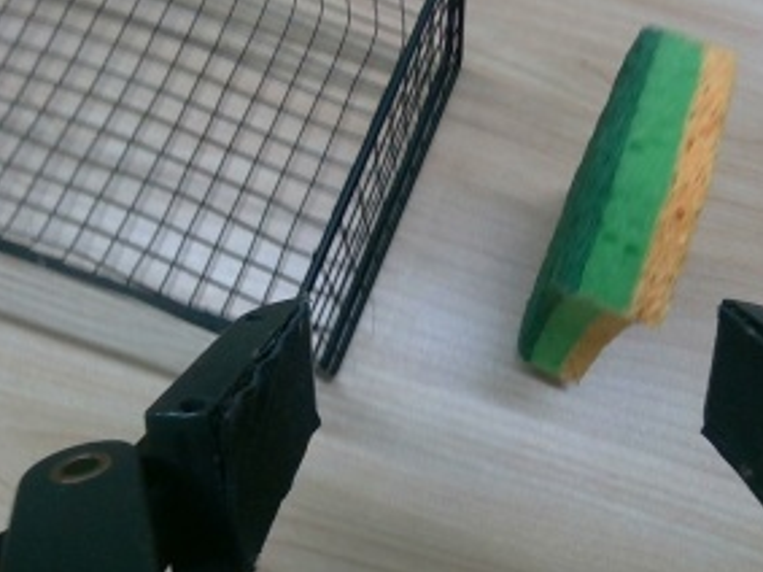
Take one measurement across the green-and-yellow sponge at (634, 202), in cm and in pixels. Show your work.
Actual size ≈ 11.1 cm
Edges: (569, 382), (695, 38)
Apparent size = sqrt((695 - 569)^2 + (382 - 38)^2) = 366 px
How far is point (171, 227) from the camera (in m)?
0.225
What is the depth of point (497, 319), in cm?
22.0
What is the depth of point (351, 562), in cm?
19.8
